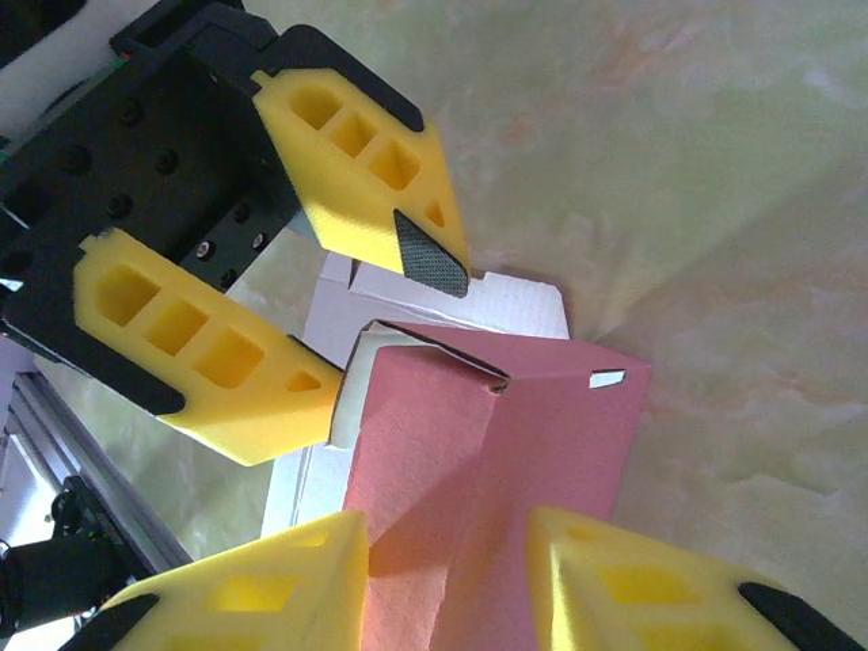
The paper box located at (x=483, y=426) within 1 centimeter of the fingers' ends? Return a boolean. False
